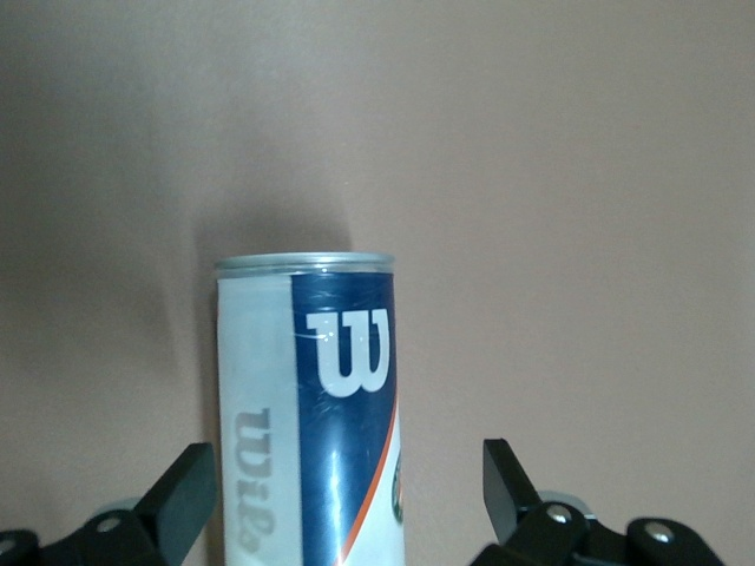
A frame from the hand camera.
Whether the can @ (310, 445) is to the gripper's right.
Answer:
Nope.
